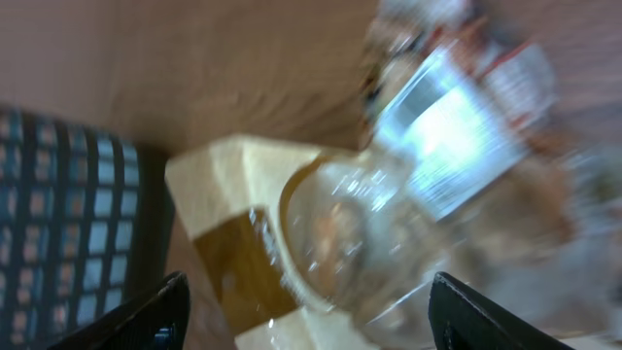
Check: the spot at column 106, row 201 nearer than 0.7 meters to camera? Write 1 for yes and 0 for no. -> 1
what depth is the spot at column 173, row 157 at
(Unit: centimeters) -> Roughly 37.4 centimeters.
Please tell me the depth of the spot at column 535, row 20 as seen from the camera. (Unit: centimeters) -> Roughly 13.6 centimeters.
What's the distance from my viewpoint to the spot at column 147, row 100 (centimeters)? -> Roughly 45.4 centimeters.
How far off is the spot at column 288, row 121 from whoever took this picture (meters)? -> Roughly 0.241 meters.
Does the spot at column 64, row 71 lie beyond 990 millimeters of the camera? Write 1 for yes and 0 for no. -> 0
